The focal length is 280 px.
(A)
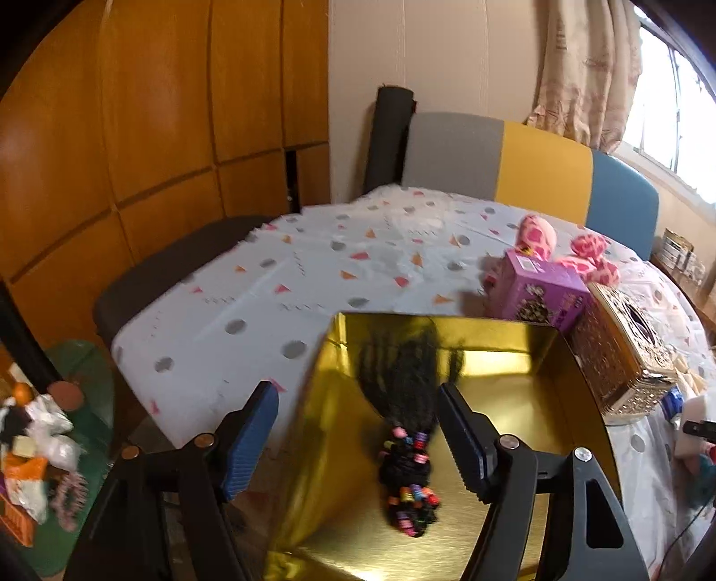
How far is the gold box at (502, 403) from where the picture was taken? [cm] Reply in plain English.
Roughly 25.9 cm from the viewpoint.
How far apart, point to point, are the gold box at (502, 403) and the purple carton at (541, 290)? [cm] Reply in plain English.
Just about 14.1 cm.
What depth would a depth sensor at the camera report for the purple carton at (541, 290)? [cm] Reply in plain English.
About 27.6 cm from the camera.
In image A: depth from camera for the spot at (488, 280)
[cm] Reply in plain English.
It's 43.5 cm away.
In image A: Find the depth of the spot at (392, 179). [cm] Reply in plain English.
Roughly 109.7 cm from the viewpoint.
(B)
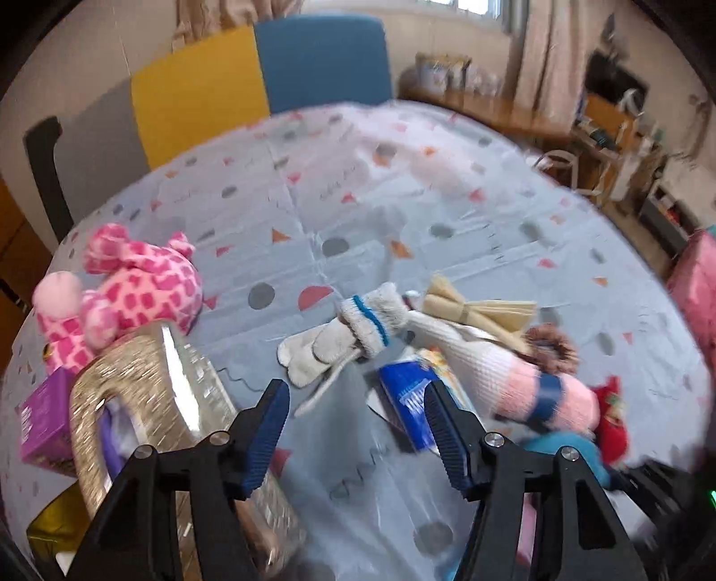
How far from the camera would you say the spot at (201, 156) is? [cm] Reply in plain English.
The spot at (201, 156) sits about 46.5 cm away.
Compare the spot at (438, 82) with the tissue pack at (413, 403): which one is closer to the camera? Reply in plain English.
the tissue pack at (413, 403)
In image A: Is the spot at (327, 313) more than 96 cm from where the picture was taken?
No
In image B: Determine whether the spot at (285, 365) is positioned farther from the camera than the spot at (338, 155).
No
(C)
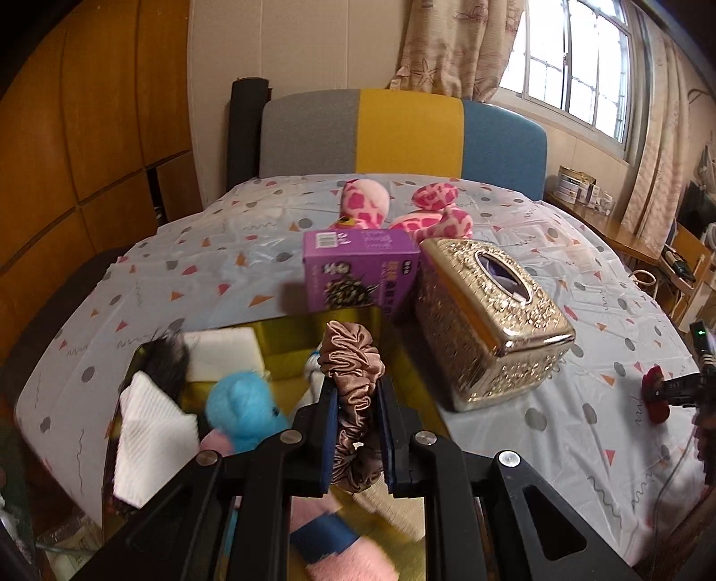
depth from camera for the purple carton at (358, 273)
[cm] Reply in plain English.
Its depth is about 27.7 cm.
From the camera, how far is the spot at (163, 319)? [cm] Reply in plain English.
I'd say 33.9 cm.
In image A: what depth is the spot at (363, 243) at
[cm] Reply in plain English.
54.1 cm, roughly.
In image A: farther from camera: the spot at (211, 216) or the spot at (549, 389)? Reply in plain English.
I'd go with the spot at (211, 216).
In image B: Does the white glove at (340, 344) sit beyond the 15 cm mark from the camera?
Yes
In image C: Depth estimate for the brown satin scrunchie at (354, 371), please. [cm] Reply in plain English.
I'd estimate 11.5 cm.
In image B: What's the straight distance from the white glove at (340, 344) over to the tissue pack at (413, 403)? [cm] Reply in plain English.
They're about 7.1 cm apart.
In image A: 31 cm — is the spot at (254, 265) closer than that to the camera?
No
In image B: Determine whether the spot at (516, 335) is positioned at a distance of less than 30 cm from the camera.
Yes
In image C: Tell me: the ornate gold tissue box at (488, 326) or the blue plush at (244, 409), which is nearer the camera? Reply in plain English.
The blue plush is in front.
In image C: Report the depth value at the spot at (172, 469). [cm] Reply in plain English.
Maybe 14.3 cm.
